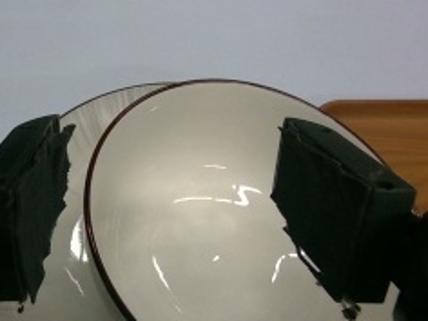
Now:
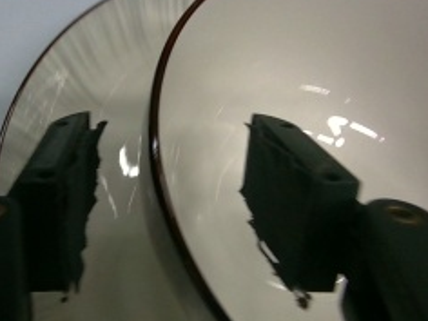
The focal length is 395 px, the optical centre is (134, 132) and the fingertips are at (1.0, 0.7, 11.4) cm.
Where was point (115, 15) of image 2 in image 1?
[78, 121]
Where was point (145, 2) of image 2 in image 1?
[101, 111]
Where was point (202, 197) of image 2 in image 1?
[140, 259]
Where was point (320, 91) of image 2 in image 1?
[226, 168]
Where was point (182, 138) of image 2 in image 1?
[120, 213]
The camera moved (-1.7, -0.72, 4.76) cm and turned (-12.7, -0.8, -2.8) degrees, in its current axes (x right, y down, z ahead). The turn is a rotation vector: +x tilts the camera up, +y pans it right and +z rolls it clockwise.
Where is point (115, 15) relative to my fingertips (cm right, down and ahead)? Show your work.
In image 1: (78, 121)
Lens distortion: small
With the camera's turn undone = (78, 121) rotated by (12.7, 0.8, 2.8) degrees = (85, 29)
Shift in x = 85 - 115 = -30 px
Pixels from centre = 85 - 134 = -49 px
Depth = (focal length * move right - pixels from centre * move ahead) / shift = (395 * (-1.7) - (-49) * 4.76) / (-30) = (-671.5 - (-233.24)) / (-30) = -438.26 / (-30) = 14.6 cm
Right of the camera = (x - centre x) * depth / focal length = (115 - 134) * 14.6 / 395 = -0.7 cm
Down from the camera = (y - centre y) * depth / focal length = (15 - 132) * 14.6 / 395 = -4.3 cm
Offset = (right, down, depth) - fingertips = (-0.7, -4.3, 14.6) - (1.0, 0.7, 11.4) = (-1.7, -5.0, 3.2) cm
Would the fingertips close on that exact spot? no
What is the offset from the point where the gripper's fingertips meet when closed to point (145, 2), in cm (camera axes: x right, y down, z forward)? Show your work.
In image 1: (101, 111)
Lens distortion: small
With the camera's turn undone = (101, 111) rotated by (12.7, 0.8, 2.8) degrees = (109, 19)
Shift in x = 109 - 145 = -36 px
Pixels from centre = 109 - 134 = -25 px
Depth = (focal length * move right - pixels from centre * move ahead) / shift = (395 * (-1.7) - (-25) * 4.76) / (-36) = (-671.5 - (-119)) / (-36) = -552.5 / (-36) = 15.3 cm
Right of the camera = (x - centre x) * depth / focal length = (145 - 134) * 15.3 / 395 = 0.4 cm
Down from the camera = (y - centre y) * depth / focal length = (2 - 132) * 15.3 / 395 = -5.0 cm
Offset = (right, down, depth) - fingertips = (0.4, -5.0, 15.3) - (1.0, 0.7, 11.4) = (-0.6, -5.7, 3.9) cm
Would the fingertips close on that exact spot? no
